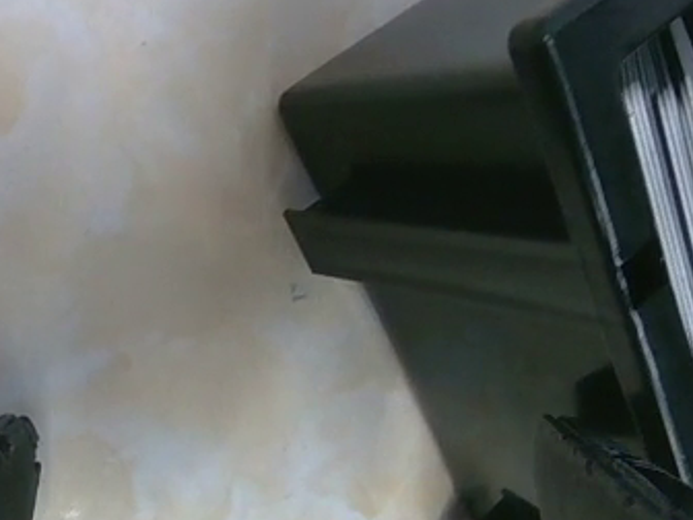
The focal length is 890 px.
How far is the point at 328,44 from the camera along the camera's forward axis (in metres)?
0.178

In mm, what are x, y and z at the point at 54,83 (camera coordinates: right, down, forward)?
(-49, -29, 147)

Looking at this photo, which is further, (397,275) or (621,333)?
(397,275)

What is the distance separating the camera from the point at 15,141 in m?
0.144

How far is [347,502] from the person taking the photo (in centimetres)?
19.2

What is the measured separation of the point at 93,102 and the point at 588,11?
0.278 ft

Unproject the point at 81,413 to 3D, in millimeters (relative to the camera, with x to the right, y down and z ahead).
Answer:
(-48, 27, 155)

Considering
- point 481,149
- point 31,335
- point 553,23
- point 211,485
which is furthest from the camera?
point 211,485

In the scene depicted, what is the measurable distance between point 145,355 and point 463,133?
0.072 meters

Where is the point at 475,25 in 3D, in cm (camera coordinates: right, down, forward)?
(2.0, -3.7, 14.5)

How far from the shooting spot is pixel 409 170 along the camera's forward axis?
146 mm

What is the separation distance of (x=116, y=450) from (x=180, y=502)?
0.018 m

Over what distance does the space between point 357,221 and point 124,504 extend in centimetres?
6.8

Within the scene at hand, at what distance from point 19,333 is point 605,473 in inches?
3.76

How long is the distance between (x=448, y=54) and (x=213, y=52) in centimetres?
4.8

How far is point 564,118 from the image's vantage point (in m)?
0.104

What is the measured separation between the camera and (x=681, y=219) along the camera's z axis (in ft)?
0.436

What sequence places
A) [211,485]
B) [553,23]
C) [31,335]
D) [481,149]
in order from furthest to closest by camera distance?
[211,485]
[31,335]
[481,149]
[553,23]

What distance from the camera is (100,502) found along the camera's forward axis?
6.23 inches

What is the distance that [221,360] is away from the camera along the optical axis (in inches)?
6.70

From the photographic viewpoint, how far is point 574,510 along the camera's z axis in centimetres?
13.0

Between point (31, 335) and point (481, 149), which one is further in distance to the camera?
point (31, 335)

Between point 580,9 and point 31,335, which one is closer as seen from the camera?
point 580,9
